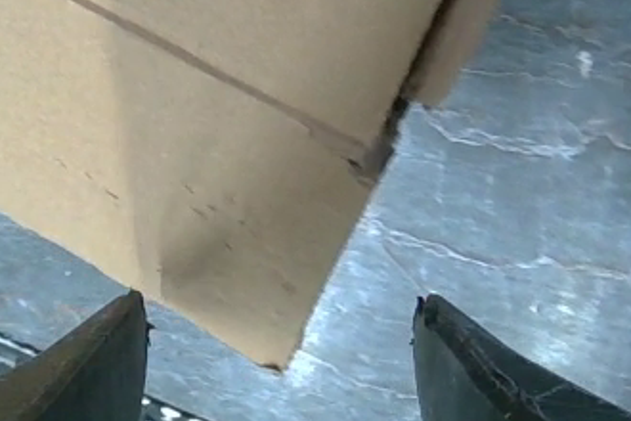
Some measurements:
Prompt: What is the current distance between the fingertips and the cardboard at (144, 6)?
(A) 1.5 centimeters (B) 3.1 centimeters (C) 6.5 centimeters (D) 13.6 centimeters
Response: C

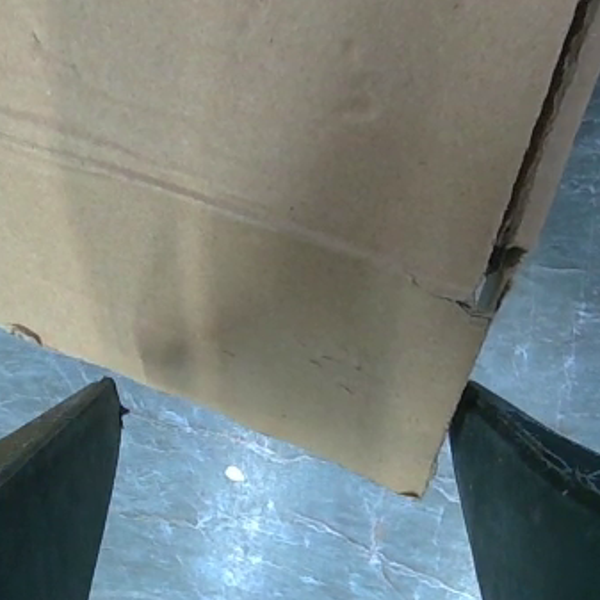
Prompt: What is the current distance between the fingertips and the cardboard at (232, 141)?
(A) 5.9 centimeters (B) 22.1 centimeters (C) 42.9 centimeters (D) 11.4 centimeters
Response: A

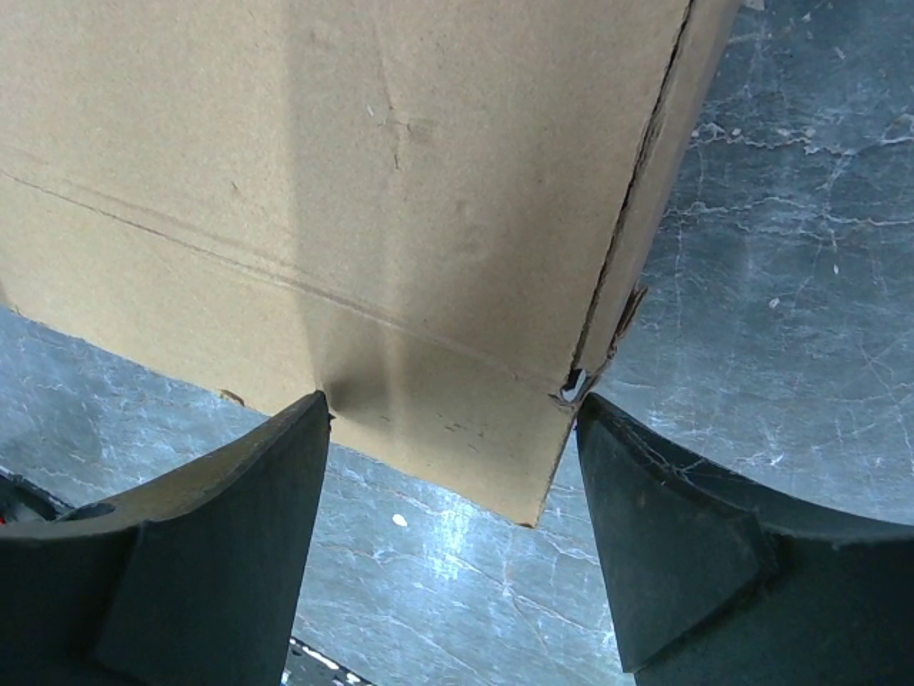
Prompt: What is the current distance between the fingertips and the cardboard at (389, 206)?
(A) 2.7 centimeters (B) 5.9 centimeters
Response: B

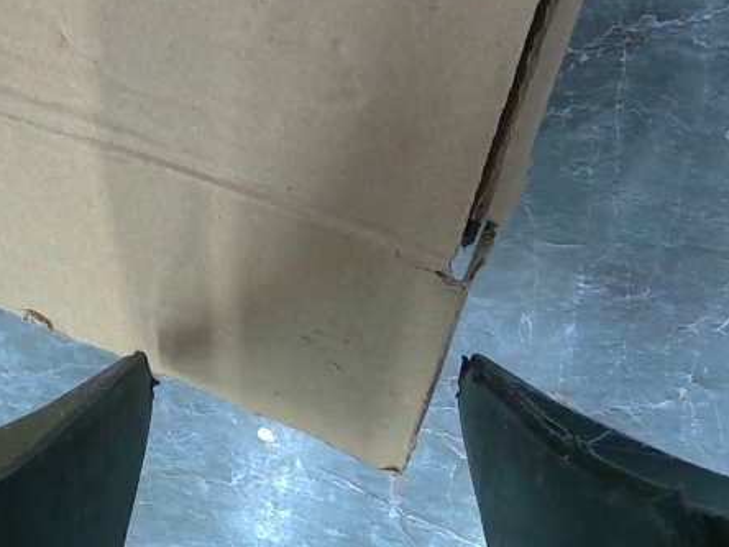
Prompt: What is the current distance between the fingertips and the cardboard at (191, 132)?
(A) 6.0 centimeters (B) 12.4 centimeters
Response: A

